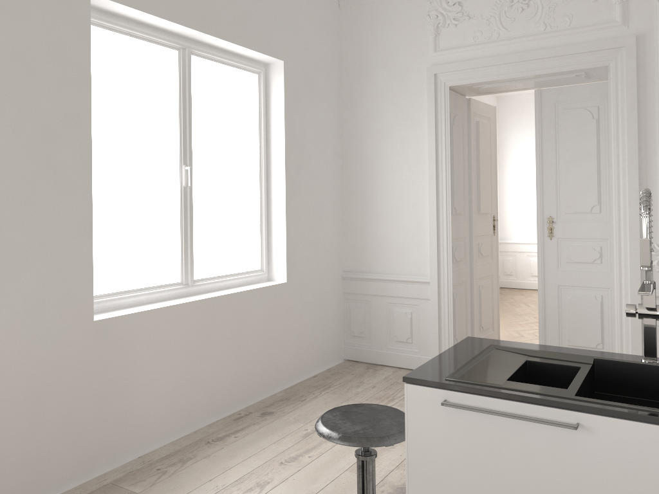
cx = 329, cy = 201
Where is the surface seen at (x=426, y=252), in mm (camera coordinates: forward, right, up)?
(4860, 827, -436)

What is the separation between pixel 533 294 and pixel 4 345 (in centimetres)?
784

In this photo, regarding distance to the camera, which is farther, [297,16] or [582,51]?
[297,16]

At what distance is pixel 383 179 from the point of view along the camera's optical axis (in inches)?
200

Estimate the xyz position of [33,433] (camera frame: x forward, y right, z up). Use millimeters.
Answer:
(2769, -1439, -1128)

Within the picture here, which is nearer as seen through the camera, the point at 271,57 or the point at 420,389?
the point at 420,389

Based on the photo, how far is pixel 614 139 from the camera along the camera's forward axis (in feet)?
13.4

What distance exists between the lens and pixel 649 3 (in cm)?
398

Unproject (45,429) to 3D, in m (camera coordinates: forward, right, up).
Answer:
(2.82, -1.41, -1.13)

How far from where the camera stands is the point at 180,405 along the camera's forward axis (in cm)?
357

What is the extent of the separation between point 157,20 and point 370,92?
216 centimetres

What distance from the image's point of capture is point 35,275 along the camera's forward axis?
9.16ft

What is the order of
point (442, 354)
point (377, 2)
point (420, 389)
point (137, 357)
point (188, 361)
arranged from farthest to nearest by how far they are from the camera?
1. point (377, 2)
2. point (188, 361)
3. point (137, 357)
4. point (442, 354)
5. point (420, 389)

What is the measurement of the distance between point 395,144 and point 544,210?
1398mm

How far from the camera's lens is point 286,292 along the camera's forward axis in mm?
4534

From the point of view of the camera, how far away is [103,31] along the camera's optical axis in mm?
3434

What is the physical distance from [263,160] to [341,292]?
1.50 m

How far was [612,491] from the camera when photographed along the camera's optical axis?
146 cm

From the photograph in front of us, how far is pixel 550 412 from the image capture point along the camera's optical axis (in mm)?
1542

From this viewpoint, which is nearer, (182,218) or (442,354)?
(442,354)

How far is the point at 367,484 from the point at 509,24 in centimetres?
362

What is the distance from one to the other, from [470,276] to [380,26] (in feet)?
7.97

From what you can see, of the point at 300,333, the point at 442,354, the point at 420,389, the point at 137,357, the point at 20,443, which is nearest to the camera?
the point at 420,389
